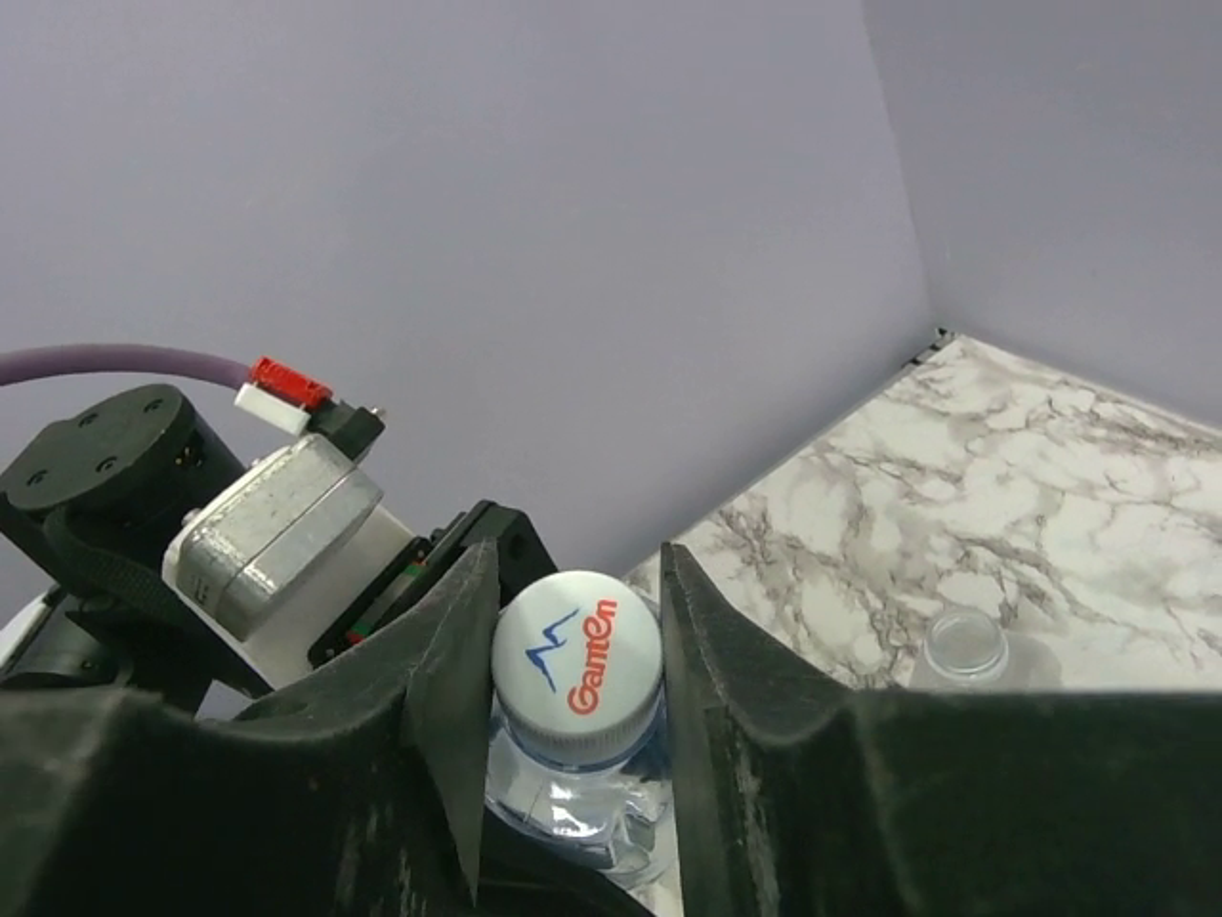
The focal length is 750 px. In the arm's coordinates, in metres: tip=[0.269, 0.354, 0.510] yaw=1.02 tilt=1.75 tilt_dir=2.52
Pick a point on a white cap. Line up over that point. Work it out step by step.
White cap: pixel (581, 654)
Going straight down, the gripper lands: below the picture
Error right in the picture ≈ 0.001 m
Error up in the picture ≈ -0.024 m, after correcting for the viewing angle (in raw pixels, the point is above the landing spot)
Picture right, in the arm's axes = (cos(yaw), sin(yaw)) = (cos(1.02), sin(1.02)) = (0.523, 0.852)
Picture up, in the arm's axes = (-sin(yaw), cos(yaw)) = (-0.852, 0.523)
Move = error right × picture right + error up × picture up = 0.001 × (0.523, 0.852) + (-0.024) × (-0.852, 0.523) = (0.021, -0.012) m
Target = tip + move = (0.269, 0.354) + (0.021, -0.012) = (0.290, 0.342) m
Length of the move = √(0.021² + (-0.012)²) = 0.024 m
Lined up before the move (within 0.02 m)? 0.024 ≥ 0.02, so no
